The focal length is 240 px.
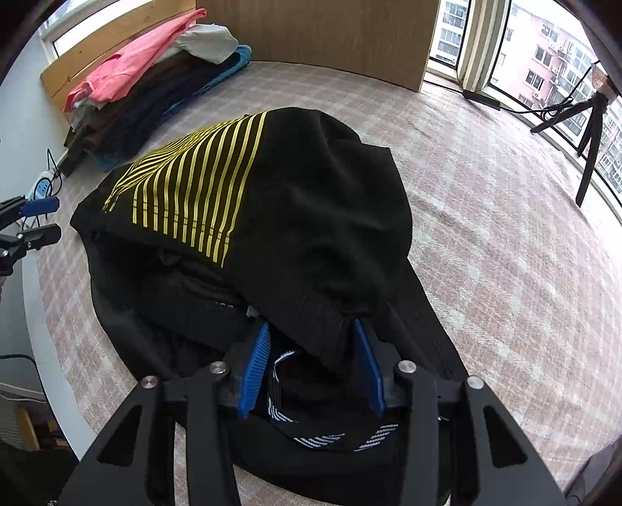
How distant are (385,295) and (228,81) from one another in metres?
0.419

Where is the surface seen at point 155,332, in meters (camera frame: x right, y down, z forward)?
(-0.105, 0.049, 0.132)

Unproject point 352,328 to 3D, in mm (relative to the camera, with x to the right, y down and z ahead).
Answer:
(20, 34, 114)

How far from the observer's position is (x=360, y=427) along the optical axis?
0.339 feet

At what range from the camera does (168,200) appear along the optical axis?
131 millimetres

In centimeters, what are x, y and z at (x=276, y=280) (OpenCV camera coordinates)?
(-1.8, 1.1, 12.3)

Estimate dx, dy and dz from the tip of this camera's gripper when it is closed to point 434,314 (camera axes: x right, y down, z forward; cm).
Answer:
(7.5, -0.2, 0.3)

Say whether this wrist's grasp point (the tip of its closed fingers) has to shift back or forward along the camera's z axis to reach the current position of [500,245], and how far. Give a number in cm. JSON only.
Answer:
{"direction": "forward", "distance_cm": 2.4}

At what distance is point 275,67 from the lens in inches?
12.76

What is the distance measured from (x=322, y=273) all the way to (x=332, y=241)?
0.016 meters

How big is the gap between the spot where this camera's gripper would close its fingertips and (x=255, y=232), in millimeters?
61

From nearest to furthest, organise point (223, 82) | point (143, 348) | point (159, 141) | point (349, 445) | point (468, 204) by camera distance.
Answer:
point (349, 445), point (143, 348), point (468, 204), point (159, 141), point (223, 82)

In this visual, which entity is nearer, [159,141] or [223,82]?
[159,141]

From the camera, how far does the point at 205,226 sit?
0.135 metres

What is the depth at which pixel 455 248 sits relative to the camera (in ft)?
0.509

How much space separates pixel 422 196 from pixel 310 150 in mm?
103

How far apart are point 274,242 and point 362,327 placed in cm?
6.3

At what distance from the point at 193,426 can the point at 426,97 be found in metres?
0.405

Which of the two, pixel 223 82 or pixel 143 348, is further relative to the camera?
pixel 223 82

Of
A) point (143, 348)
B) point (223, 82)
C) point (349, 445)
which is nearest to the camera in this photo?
point (349, 445)

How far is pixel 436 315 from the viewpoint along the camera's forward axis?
0.432 feet

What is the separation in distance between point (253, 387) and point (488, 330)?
5.98 inches

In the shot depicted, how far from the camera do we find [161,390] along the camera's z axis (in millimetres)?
62

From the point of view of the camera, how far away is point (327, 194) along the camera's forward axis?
0.129 metres

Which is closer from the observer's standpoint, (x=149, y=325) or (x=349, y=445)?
(x=349, y=445)

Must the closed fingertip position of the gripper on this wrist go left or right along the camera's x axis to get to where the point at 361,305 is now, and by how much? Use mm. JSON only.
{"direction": "right", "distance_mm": 24}

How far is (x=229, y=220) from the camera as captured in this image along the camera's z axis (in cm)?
13.6
